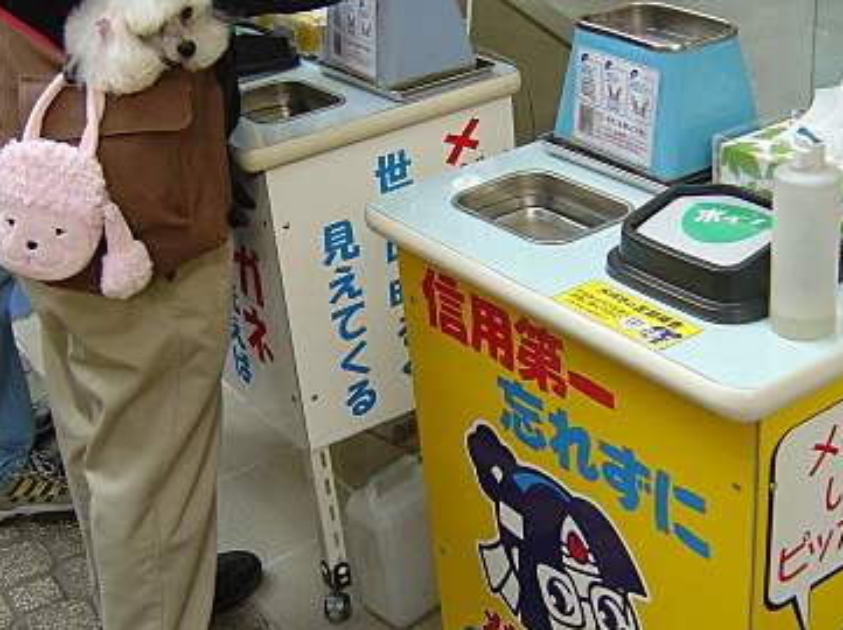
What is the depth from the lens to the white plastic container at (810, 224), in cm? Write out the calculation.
Opposite edges: (807, 132), (802, 341)
Physical span across the line of sight ≈ 24.1 cm
Apparent span = √((807 - 802)² + (341 - 132)²) = 209 px
Focal length ≈ 1240 px
Depth = focal length × physical span / apparent span = 1240 × 24.1 / 209 = 143.0 cm
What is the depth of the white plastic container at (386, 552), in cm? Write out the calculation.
Opposite edges: (384, 467), (405, 628)
Physical span across the line of sight ≈ 32.8 cm
Apparent span = √((405 - 384)² + (628 - 467)²) = 162 px
Depth = focal length × physical span / apparent span = 1240 × 32.8 / 162 = 251.1 cm
